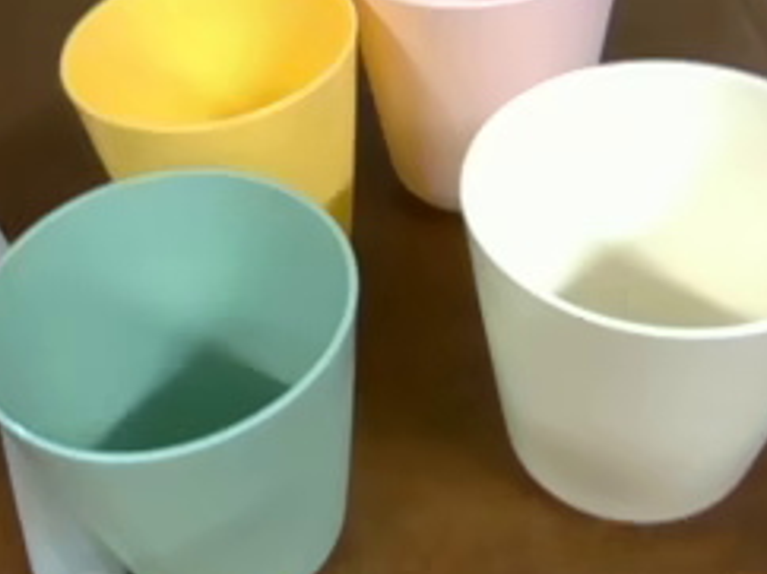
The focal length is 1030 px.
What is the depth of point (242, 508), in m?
0.200
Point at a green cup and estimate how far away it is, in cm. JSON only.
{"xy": [160, 328], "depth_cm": 25.2}
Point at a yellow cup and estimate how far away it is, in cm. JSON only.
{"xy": [210, 52], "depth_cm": 29.9}
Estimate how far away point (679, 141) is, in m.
0.225
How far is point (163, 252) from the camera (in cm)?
23.6
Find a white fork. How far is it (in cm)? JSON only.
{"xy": [77, 569], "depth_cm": 25.3}
